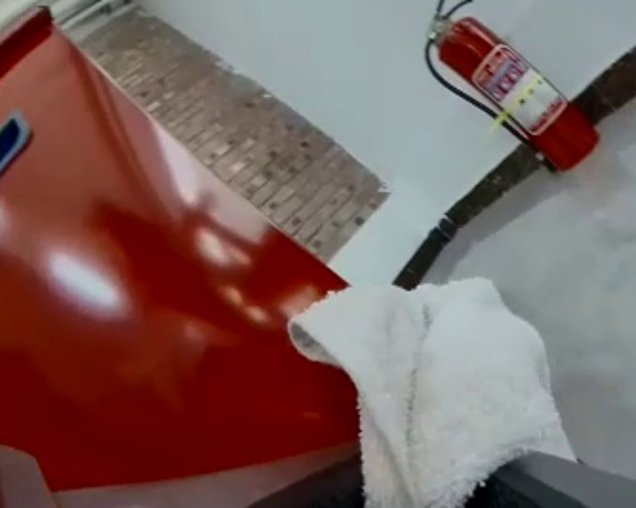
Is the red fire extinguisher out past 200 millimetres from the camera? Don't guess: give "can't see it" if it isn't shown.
yes
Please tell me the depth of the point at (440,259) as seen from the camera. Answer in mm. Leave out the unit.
1067
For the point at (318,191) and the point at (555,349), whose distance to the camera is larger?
point at (318,191)
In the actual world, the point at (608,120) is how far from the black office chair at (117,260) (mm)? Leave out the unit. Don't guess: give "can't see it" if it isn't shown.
can't see it
